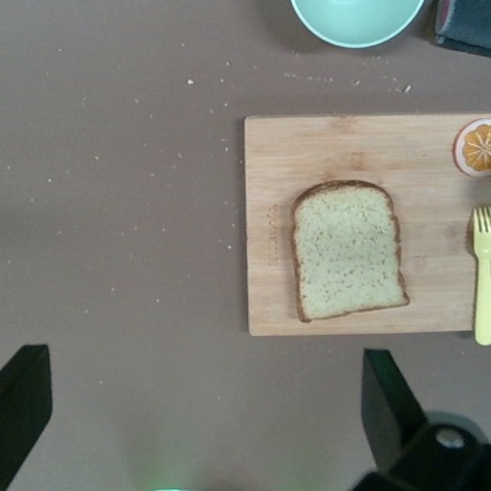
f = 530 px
With respect to the fingers, the wooden cutting board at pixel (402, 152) is located on the right.
The horizontal offset in the image from the tool tip to the orange slice is 24.6 cm right.
Taken left-right from the claw, the yellow fork at pixel (484, 226) is located 25.5 cm right.
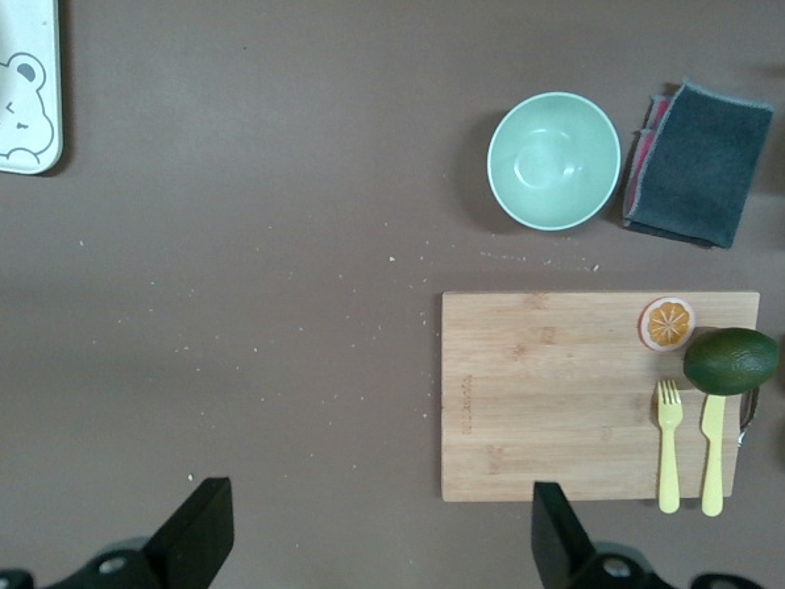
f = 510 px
With respect to the fingers, the wooden cutting board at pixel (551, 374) is located on the right.
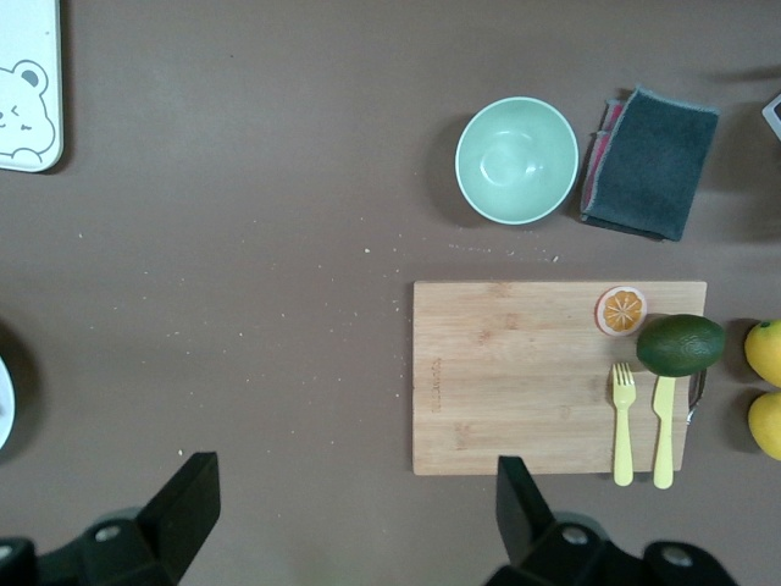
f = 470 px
With respect to the fingers, the wooden cutting board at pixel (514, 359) is located on the right.
